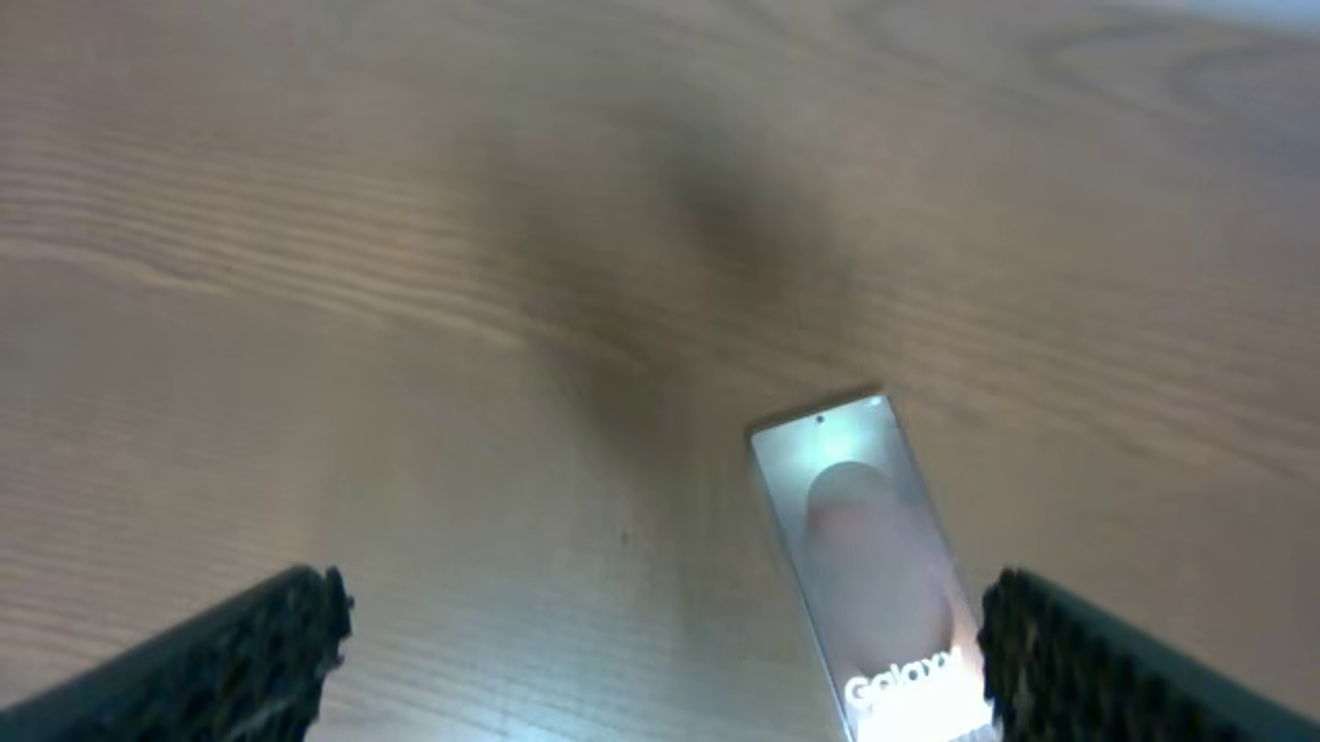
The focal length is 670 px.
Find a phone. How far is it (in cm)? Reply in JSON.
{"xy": [892, 617], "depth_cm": 31.2}
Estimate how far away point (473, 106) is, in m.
0.377
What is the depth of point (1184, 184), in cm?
39.0
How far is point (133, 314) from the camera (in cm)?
33.6
